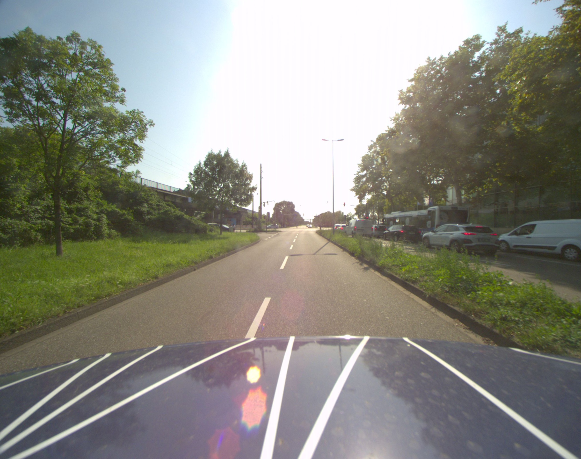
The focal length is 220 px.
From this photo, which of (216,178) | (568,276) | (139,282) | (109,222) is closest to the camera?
(139,282)

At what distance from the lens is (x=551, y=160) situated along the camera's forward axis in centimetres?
1785

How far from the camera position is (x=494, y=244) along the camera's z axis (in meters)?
10.3

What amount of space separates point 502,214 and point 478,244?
3726 inches

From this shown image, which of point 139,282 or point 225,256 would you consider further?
point 225,256

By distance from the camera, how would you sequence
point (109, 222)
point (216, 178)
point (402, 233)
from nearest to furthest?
point (109, 222) → point (402, 233) → point (216, 178)

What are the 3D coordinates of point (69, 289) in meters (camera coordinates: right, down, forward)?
(-5.11, 1.39, 5.17)

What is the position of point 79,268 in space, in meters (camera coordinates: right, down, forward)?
(-6.74, 1.23, 7.11)

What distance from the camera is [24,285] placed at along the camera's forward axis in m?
5.05

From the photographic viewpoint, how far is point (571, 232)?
9.15 meters

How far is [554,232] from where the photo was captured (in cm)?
979

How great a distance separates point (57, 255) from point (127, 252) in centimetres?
291

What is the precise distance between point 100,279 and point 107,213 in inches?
376

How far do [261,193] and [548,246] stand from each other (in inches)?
1464

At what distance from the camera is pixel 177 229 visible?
18708 millimetres

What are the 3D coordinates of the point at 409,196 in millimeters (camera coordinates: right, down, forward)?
(20337, -5747, 37383)

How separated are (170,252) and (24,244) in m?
5.03

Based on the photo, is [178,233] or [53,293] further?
[178,233]

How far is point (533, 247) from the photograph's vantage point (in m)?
10.6

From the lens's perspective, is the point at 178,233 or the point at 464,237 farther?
the point at 178,233

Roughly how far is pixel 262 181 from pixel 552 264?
3827 centimetres

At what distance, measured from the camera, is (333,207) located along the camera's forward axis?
74.9 feet

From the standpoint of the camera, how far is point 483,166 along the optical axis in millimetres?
17423
